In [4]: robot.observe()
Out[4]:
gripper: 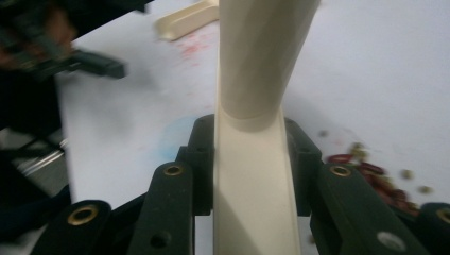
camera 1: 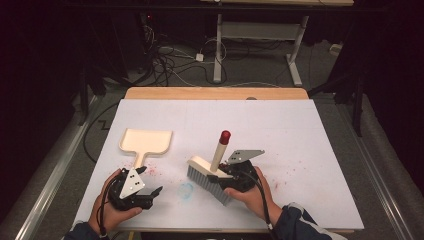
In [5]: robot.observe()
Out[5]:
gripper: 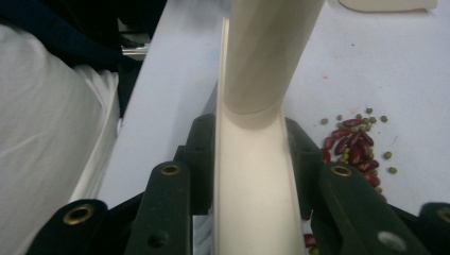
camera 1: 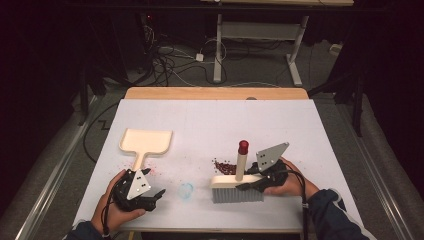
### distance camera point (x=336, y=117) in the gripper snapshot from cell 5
188 mm

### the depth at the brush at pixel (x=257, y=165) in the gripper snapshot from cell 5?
82 mm

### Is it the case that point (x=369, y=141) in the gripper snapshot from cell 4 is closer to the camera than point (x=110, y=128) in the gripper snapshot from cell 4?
Yes

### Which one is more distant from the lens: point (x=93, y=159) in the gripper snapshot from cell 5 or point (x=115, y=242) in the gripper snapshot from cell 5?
Point (x=93, y=159) in the gripper snapshot from cell 5

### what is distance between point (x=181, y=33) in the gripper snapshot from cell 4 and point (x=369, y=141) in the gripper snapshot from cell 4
246 mm

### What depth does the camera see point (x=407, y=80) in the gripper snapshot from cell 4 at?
186 mm

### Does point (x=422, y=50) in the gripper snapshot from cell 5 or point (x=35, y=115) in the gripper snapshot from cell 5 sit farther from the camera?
Point (x=422, y=50) in the gripper snapshot from cell 5

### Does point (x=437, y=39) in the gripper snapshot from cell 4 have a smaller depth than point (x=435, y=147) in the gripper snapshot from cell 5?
No

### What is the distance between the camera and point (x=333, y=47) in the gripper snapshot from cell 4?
228 mm

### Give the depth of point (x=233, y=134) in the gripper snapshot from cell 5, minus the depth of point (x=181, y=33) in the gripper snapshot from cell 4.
-206 mm

